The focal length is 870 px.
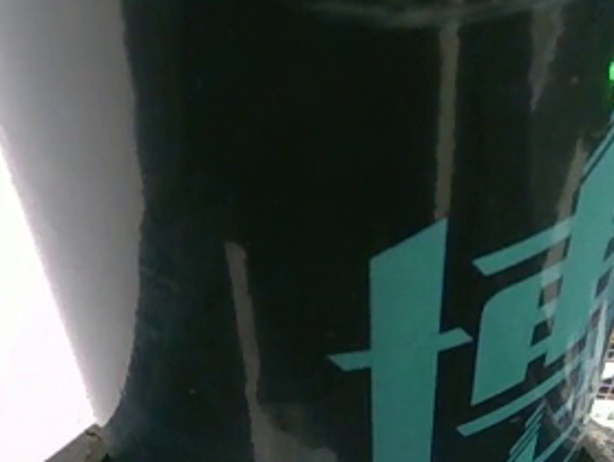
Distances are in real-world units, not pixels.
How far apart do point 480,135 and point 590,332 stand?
1.40 inches

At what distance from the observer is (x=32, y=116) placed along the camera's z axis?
0.253 feet

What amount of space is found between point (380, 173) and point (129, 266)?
2.6 centimetres

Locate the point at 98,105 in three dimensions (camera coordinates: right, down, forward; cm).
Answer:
(-1.6, -1.0, 7.1)

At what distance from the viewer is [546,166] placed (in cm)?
7.4

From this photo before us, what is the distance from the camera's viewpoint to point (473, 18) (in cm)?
6.4

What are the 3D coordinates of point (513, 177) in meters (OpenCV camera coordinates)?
(0.018, -0.004, 0.073)

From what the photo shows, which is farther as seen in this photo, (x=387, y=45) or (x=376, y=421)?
(x=376, y=421)

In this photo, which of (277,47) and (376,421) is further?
(376,421)

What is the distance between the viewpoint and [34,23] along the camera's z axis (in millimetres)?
70

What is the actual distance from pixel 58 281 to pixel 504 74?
52mm

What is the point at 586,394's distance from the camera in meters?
0.11

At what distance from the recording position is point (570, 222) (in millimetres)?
80

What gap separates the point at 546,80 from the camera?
69mm

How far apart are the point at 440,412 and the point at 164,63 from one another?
4.5cm

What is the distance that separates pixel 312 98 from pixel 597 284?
41 millimetres

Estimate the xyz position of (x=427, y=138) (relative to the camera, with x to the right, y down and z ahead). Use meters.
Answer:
(0.010, -0.007, 0.069)

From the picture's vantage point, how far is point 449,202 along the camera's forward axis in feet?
0.24

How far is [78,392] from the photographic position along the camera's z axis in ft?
2.31

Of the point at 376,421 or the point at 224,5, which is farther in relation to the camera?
the point at 376,421
